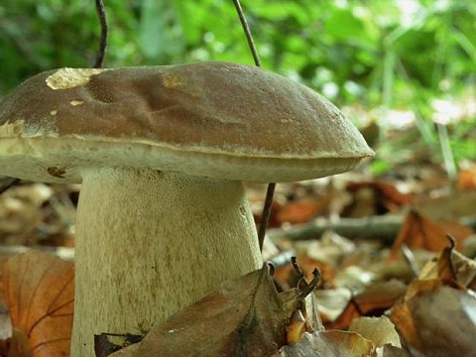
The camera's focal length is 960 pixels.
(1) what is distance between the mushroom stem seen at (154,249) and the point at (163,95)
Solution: 0.053 m
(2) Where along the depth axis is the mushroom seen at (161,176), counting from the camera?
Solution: 0.302 m
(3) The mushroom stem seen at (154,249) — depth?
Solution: 0.302 m
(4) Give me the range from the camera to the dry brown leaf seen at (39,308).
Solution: 0.351 m
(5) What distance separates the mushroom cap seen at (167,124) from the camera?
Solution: 0.265 m
